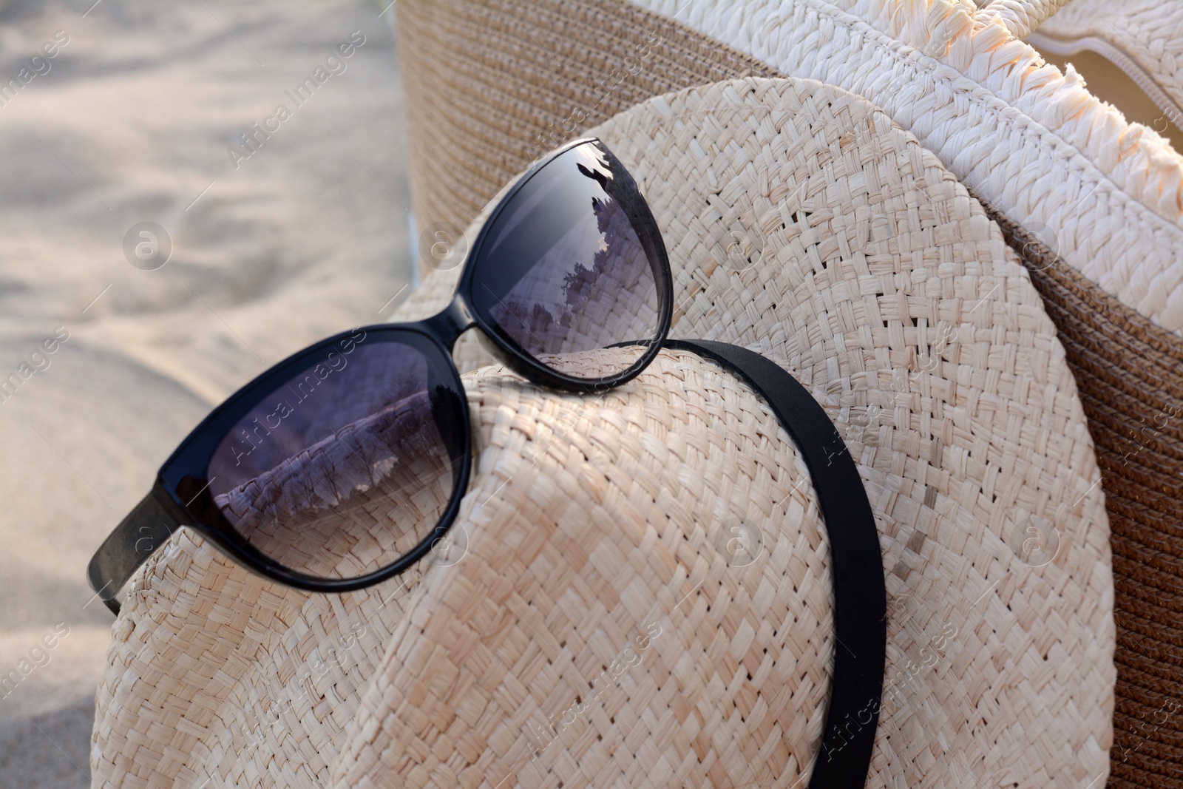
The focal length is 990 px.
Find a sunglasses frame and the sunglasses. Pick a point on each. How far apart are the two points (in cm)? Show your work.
Sunglasses frame: pixel (429, 341), depth ≈ 22.4 cm
Sunglasses: pixel (400, 394), depth ≈ 21.8 cm
Difference across the image ≈ 1.3 cm
Depth difference = 22.4 - 21.8 = 0.6 cm
Total distance = sqrt(difference across the image^2 + depth difference^2) = sqrt(1.3^2 + 0.6^2) = 1.4 cm
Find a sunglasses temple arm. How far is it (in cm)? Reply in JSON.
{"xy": [130, 546], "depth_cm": 22.7}
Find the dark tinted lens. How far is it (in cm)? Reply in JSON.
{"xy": [344, 459], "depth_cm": 21.7}
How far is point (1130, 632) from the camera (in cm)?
26.9
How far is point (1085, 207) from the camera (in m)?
0.240
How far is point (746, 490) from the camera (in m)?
0.230
